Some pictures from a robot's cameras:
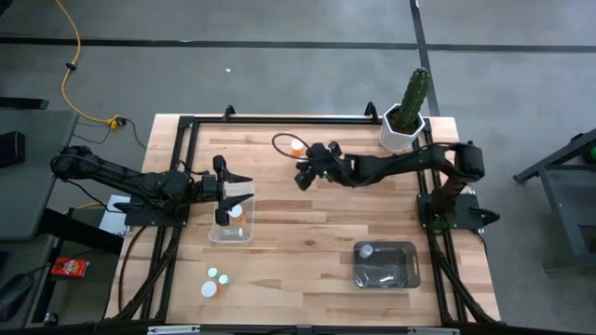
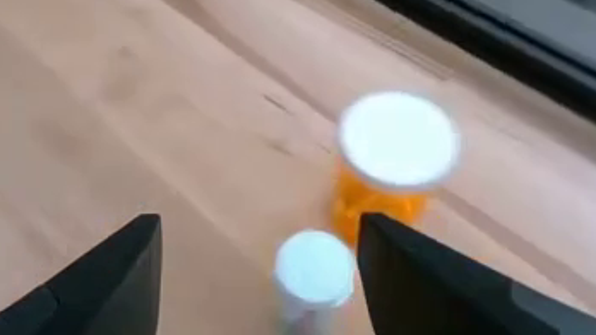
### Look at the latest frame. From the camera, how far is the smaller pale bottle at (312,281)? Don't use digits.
Nineteen centimetres

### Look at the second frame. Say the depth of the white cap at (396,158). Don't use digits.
Twenty-one centimetres

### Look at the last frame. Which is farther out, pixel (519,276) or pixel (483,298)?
Pixel (519,276)

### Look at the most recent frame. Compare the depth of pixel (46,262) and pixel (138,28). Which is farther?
Pixel (138,28)

